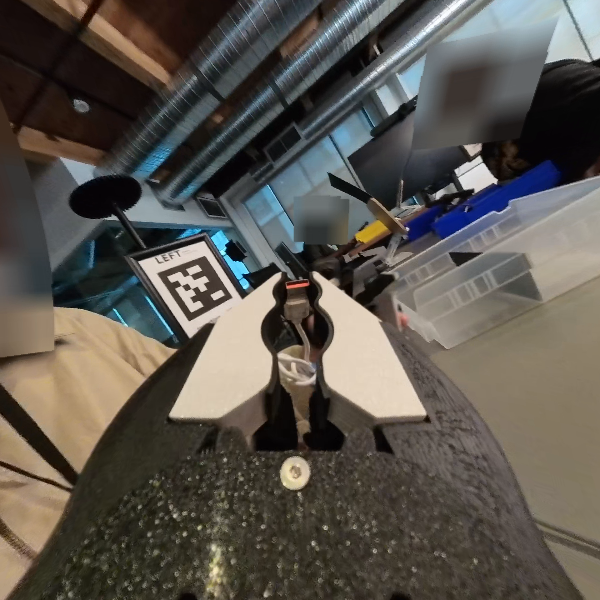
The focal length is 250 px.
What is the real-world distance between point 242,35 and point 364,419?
3.224 meters

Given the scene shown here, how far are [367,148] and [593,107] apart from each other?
324.5 cm

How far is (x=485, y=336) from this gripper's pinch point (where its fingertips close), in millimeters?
319

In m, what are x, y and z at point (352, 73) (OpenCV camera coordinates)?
(0.867, -3.699, 4.118)

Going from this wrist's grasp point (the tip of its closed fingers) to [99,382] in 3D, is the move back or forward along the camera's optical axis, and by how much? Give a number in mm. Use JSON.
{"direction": "forward", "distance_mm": 200}

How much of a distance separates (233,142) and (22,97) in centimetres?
192.3

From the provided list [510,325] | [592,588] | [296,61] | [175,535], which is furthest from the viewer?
[296,61]

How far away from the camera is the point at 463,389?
280mm

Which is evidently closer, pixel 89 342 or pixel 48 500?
pixel 48 500

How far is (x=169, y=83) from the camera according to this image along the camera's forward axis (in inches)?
94.61

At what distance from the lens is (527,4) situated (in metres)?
3.641

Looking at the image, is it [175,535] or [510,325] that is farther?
[510,325]

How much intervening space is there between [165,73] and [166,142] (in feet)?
2.109

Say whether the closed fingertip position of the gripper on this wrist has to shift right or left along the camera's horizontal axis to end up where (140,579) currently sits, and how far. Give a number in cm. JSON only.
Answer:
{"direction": "left", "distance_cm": 2.3}

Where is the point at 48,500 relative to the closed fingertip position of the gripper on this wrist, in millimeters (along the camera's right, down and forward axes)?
(-260, 223, 109)

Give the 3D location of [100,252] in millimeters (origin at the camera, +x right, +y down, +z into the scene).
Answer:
(-2747, -657, 3471)

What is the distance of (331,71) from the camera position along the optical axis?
12.453 feet

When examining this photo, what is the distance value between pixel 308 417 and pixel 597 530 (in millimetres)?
185

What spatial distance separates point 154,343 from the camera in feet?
1.556

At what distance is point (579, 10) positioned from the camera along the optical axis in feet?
11.533

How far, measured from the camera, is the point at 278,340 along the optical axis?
1.097 m

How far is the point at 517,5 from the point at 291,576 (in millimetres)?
6482

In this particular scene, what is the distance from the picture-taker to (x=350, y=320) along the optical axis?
9.6cm

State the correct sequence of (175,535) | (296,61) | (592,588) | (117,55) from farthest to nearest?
(296,61) → (117,55) → (592,588) → (175,535)

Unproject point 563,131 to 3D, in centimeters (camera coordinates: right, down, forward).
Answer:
(75.5, -48.1, 72.0)

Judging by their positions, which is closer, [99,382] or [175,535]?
[175,535]

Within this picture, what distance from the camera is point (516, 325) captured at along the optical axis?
324mm
